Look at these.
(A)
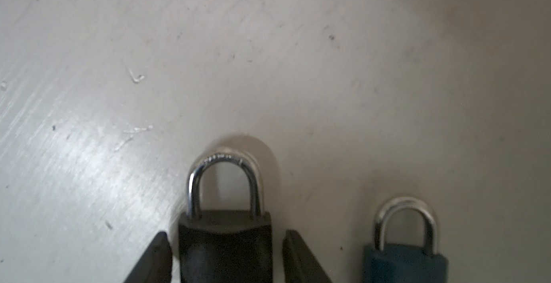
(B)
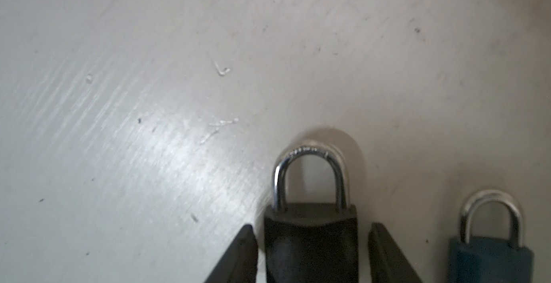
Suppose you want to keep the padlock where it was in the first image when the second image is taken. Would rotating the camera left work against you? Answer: yes
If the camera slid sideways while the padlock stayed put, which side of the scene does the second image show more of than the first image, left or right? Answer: left
